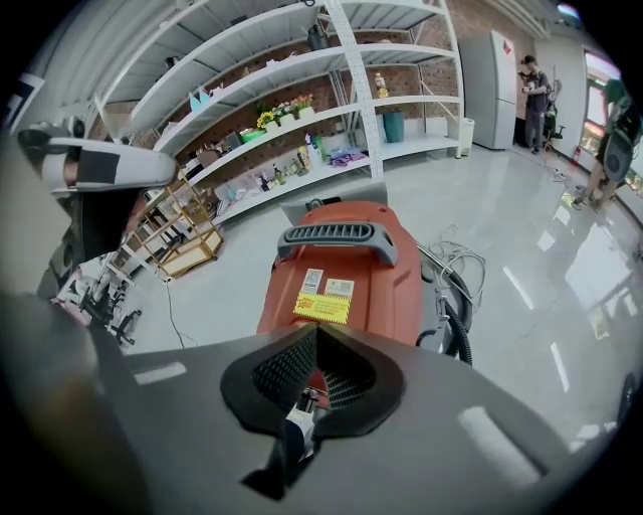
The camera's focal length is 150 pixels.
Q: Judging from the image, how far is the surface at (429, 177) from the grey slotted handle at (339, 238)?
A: 1234 mm
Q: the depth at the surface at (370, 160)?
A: 991 mm
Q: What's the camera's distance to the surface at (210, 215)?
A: 1190 mm
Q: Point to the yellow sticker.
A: (322, 307)
